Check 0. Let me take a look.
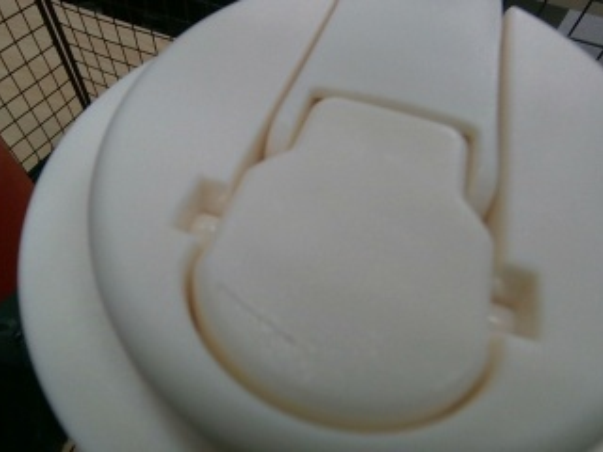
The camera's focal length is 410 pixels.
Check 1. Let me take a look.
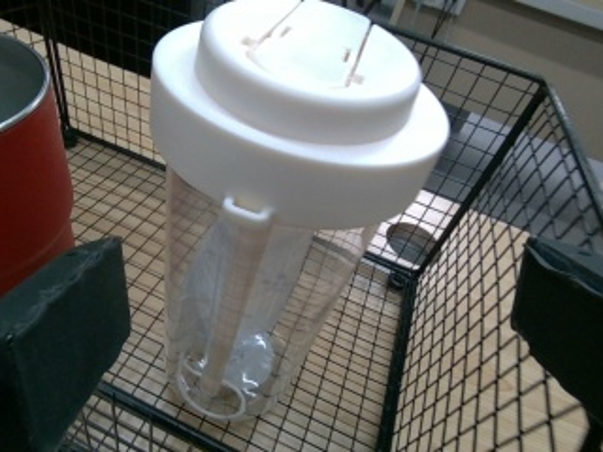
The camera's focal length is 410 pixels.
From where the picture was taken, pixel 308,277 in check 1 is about 12.7 centimeters away.
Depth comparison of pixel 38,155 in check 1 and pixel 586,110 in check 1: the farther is pixel 586,110 in check 1.
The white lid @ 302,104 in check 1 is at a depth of 8.8 centimeters.
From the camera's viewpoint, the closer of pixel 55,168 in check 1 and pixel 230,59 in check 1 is pixel 230,59 in check 1.
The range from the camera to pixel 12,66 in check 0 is 35.0 centimeters.
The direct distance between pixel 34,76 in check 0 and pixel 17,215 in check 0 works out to 31.3 centimeters.
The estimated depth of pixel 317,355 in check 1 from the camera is 25.2 centimeters.
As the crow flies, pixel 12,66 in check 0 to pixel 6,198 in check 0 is 34.1 centimeters.
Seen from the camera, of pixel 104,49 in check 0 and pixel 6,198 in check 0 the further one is pixel 104,49 in check 0.
